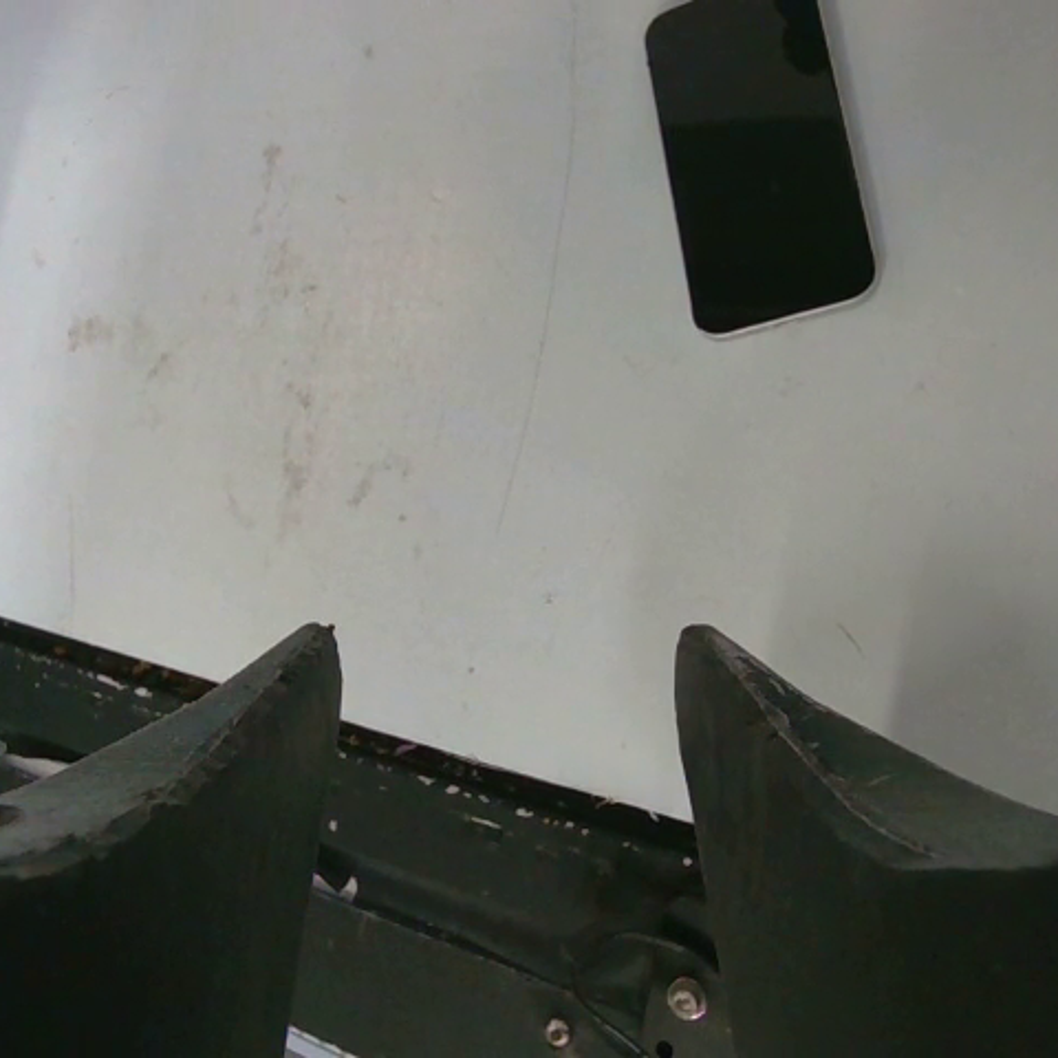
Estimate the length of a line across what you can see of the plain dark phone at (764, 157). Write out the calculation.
Real size ≈ 6.9 cm
Opposite edges: (668, 174), (846, 143)
Size in the image = √((846 − 668)² + (174 − 143)²) = 181 px
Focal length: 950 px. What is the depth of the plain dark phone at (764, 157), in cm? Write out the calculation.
Depth = focal length × real size / size in the image = 950 × 6.9 / 181 = 36.2 cm
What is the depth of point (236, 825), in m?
0.095
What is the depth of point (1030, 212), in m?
0.336
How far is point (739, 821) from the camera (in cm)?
10.5
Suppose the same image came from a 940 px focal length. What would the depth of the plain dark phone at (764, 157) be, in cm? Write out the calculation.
Depth = focal length × real size / size in the image = 940 × 6.9 / 181 = 35.8 cm
